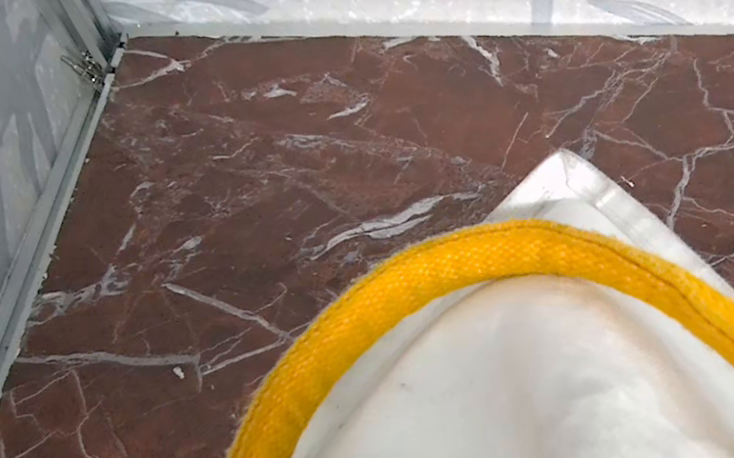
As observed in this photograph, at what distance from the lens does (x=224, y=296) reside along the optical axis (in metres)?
0.445

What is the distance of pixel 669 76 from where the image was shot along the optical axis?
19.90 inches

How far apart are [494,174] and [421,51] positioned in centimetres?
14.0

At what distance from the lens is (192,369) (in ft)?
1.370

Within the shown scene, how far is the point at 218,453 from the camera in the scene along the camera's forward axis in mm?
384

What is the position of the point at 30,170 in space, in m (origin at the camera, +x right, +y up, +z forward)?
(-0.246, 0.038, 0.577)

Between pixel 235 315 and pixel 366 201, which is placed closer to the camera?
pixel 235 315

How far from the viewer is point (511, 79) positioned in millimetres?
525

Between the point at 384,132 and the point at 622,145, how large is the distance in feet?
0.602

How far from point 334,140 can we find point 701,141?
28.3 centimetres

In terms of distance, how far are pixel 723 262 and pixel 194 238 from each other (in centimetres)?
36.2

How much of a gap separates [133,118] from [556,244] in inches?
18.41

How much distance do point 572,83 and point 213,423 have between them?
1.168 ft

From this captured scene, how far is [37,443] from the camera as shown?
0.406m

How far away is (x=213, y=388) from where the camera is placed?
16.08 inches

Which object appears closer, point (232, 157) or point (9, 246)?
point (232, 157)

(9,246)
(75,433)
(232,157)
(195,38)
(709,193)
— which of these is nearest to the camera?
(75,433)

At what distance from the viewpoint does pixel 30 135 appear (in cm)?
58.0

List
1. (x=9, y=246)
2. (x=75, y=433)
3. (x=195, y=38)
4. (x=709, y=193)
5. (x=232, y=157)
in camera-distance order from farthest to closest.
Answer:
(x=195, y=38) > (x=9, y=246) > (x=232, y=157) > (x=709, y=193) > (x=75, y=433)

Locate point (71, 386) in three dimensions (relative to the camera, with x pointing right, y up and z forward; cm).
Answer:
(-16.6, -8.9, 42.4)

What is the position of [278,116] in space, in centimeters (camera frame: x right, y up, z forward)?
(-6.0, 7.8, 53.2)

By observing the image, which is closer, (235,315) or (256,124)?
(235,315)

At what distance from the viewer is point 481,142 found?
490mm
